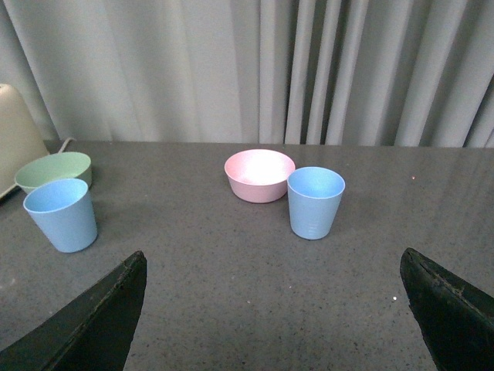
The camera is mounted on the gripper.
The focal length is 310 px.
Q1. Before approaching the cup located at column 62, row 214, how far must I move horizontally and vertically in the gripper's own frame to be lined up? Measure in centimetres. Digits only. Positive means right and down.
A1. -24.1, 15.0

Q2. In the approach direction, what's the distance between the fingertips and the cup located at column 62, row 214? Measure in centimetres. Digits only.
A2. 24.0

